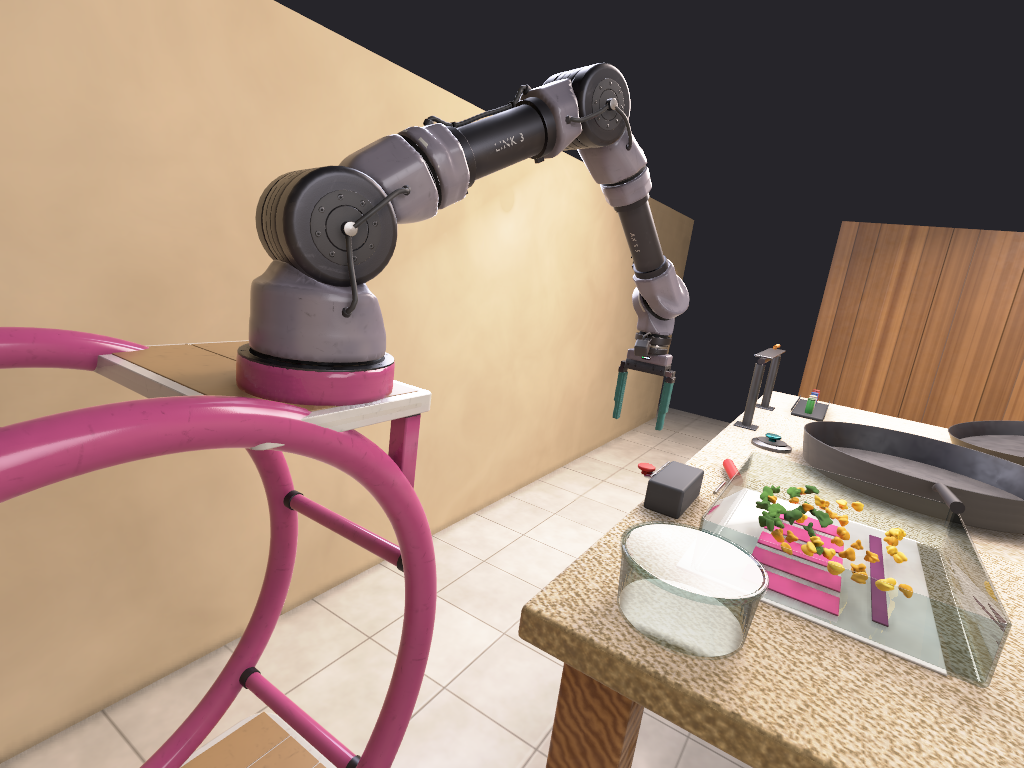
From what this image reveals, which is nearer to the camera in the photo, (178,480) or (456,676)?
(178,480)

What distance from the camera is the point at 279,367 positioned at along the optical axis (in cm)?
56.6

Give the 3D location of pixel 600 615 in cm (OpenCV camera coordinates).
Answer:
(11.4, 29.9, 69.4)

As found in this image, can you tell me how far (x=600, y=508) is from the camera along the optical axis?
9.124 feet

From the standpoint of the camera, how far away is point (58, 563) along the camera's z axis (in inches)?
45.41

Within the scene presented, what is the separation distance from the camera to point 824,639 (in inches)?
27.75

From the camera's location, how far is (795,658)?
2.166 ft

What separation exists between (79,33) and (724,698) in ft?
4.855

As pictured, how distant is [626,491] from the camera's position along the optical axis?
304.6cm

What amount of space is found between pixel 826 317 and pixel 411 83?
10.120ft

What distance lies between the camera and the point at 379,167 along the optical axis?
598 millimetres

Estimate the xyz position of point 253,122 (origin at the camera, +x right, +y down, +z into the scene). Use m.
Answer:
(-0.619, -0.626, 1.285)

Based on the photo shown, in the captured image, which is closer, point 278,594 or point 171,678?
point 278,594

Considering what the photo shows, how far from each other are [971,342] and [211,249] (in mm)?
3909

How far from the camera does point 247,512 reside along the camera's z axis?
4.969 feet

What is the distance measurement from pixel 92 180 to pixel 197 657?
1.236 metres

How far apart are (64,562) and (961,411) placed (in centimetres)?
421.6

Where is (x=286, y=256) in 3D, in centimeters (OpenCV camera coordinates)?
(-24.3, -13.7, 57.8)

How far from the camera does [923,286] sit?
10.672 ft

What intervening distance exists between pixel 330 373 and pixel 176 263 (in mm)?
891

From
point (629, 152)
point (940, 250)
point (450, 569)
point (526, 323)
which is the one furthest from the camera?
point (940, 250)

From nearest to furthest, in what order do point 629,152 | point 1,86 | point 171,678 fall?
point 629,152 < point 1,86 < point 171,678

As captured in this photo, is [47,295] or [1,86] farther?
[47,295]
